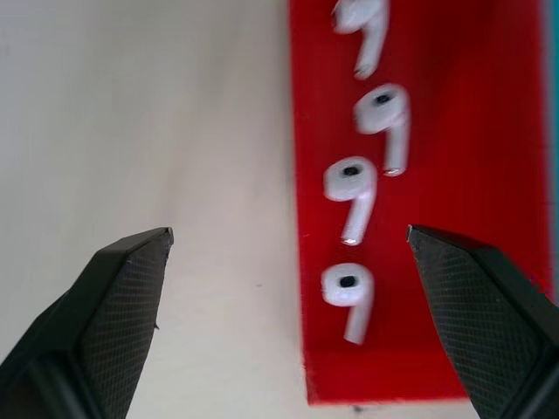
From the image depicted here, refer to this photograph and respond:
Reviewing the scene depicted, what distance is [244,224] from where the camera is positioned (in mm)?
173

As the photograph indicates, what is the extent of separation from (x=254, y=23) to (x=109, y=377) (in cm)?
17.2

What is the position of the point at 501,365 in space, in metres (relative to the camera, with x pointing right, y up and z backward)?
(0.044, -0.030, -0.065)

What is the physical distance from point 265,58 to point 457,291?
0.145m

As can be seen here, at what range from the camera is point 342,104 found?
0.171m

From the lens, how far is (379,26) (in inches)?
6.59

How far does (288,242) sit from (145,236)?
89mm

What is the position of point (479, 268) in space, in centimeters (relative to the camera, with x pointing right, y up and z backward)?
(4.3, -1.2, -7.1)

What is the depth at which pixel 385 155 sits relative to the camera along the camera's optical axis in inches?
6.58

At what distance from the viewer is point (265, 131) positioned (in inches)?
6.89

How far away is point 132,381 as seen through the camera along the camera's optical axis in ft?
0.249

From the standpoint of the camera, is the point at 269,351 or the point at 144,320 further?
the point at 269,351

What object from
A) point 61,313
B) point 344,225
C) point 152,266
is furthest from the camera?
point 344,225

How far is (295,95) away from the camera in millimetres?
175

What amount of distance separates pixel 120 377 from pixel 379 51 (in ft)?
0.565

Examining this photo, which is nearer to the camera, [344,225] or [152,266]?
[152,266]

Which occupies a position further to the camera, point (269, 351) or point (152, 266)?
point (269, 351)

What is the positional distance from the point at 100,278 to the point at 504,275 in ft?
0.262

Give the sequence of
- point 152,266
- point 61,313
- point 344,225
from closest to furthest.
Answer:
point 61,313 < point 152,266 < point 344,225

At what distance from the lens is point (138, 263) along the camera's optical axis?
0.078m

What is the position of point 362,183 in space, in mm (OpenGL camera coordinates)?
(40, 12, -156)

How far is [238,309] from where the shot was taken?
168mm

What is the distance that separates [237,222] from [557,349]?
135 millimetres
